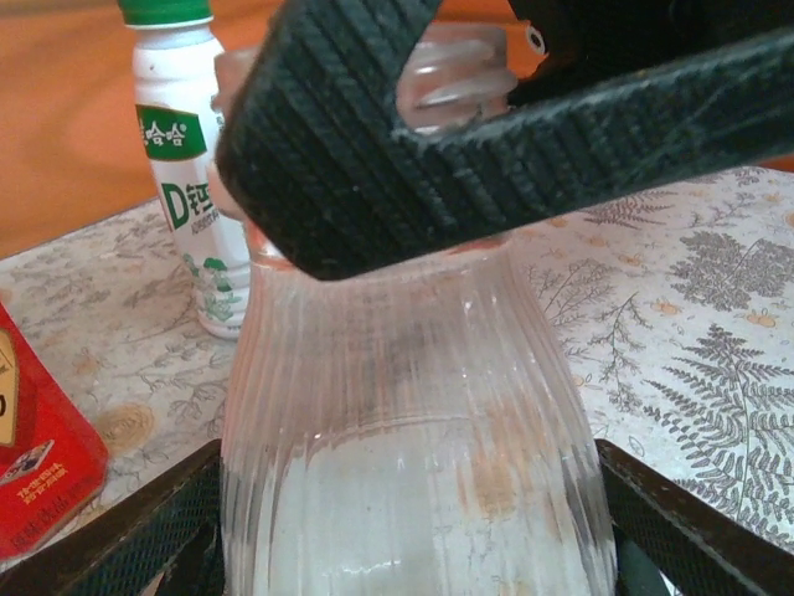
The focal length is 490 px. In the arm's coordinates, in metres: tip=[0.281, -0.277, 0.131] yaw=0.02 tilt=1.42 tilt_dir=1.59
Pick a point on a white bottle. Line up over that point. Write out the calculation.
White bottle: at (178, 49)
Where the gripper would land: (406, 463)
Error right in the image ≈ -0.103 m
Error up in the image ≈ 0.190 m
Image right, in the arm's axes = (cos(yaw), sin(yaw)) = (cos(0.02), sin(0.02)) = (1.000, 0.020)
Image up, in the arm's axes = (-sin(yaw), cos(yaw)) = (-0.020, 1.000)
Move = error right * image right + error up * image up = -0.103 * (1.000, 0.020) + 0.190 * (-0.020, 1.000) = (-0.107, 0.188) m
Goal = tip + move = (0.281, -0.277) + (-0.107, 0.188) = (0.174, -0.089) m
Distance to move = sqrt((-0.107)^2 + 0.188^2) = 0.216 m
Lined up already (within 0.02 m)? 0.216 >= 0.02, so no
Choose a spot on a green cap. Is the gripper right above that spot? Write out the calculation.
Green cap: at (144, 18)
Where the gripper would land: (406, 463)
Error right in the image ≈ -0.113 m
Error up in the image ≈ 0.188 m
Image right, in the arm's axes = (cos(yaw), sin(yaw)) = (cos(0.02), sin(0.02)) = (1.000, 0.020)
Image up, in the arm's axes = (-sin(yaw), cos(yaw)) = (-0.020, 1.000)
Move = error right * image right + error up * image up = -0.113 * (1.000, 0.020) + 0.188 * (-0.020, 1.000) = (-0.117, 0.186) m
Goal = tip + move = (0.281, -0.277) + (-0.117, 0.186) = (0.164, -0.091) m
Distance to move = sqrt((-0.117)^2 + 0.186^2) = 0.220 m
Lined up (within 0.02 m)? 0.220 >= 0.02, so no
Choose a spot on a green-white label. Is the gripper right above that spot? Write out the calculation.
Green-white label: at (171, 135)
Where the gripper would land: (406, 463)
Error right in the image ≈ -0.114 m
Error up in the image ≈ 0.182 m
Image right, in the arm's axes = (cos(yaw), sin(yaw)) = (cos(0.02), sin(0.02)) = (1.000, 0.020)
Image up, in the arm's axes = (-sin(yaw), cos(yaw)) = (-0.020, 1.000)
Move = error right * image right + error up * image up = -0.114 * (1.000, 0.020) + 0.182 * (-0.020, 1.000) = (-0.118, 0.180) m
Goal = tip + move = (0.281, -0.277) + (-0.118, 0.180) = (0.163, -0.097) m
Distance to move = sqrt((-0.118)^2 + 0.180^2) = 0.215 m
Lined up (within 0.02 m)? 0.215 >= 0.02, so no
